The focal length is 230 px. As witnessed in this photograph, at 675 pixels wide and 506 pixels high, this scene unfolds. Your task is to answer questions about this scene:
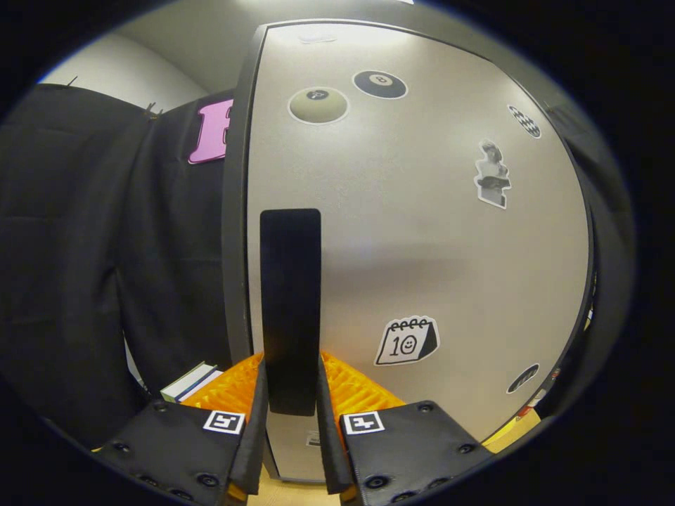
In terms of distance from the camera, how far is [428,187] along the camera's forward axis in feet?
0.439

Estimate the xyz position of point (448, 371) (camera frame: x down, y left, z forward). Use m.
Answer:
(0.100, -0.090, 0.140)

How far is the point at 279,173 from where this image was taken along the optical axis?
133mm

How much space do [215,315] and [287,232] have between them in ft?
2.256

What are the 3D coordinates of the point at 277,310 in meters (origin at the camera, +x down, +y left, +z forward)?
(0.031, 0.028, 0.102)

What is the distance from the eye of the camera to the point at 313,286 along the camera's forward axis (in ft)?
0.336

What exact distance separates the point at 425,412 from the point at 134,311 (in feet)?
3.272

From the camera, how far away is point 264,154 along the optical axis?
13.2 cm

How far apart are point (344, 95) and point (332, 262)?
0.463ft

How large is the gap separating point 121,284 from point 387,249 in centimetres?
95.5

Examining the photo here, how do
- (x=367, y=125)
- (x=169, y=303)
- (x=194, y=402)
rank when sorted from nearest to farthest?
1. (x=194, y=402)
2. (x=367, y=125)
3. (x=169, y=303)

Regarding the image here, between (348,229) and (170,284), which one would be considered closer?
(348,229)

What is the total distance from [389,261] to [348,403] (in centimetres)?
9.1

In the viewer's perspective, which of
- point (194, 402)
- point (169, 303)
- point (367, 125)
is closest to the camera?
point (194, 402)

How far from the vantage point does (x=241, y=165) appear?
13.1 cm

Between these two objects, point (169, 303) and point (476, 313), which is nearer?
point (476, 313)

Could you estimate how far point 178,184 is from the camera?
64.4 cm

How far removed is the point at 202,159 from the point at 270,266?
795mm

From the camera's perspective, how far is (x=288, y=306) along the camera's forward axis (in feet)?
0.336

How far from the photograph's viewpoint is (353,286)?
13.6cm

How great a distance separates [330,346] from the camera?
0.136 m

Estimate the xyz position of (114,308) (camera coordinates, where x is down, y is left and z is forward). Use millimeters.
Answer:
(230, 809, 523)

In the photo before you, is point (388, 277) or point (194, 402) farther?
point (388, 277)
